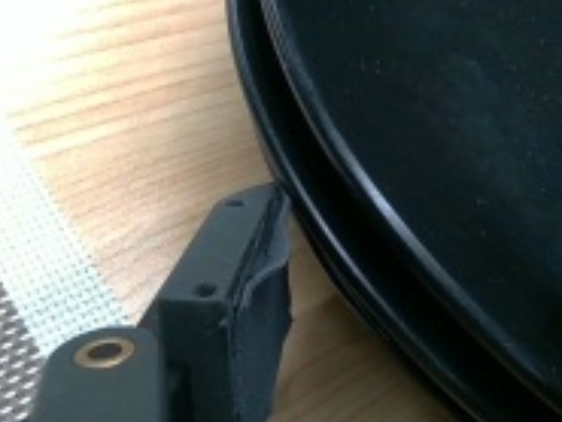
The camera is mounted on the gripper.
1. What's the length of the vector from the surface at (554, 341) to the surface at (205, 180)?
80 mm
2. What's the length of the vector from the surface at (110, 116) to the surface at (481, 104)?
79 mm
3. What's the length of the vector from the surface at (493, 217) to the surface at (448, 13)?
62 mm
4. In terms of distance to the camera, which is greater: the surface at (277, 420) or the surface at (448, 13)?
The surface at (448, 13)
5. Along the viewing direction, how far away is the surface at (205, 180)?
142 mm
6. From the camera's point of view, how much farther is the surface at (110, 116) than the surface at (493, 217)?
35 mm
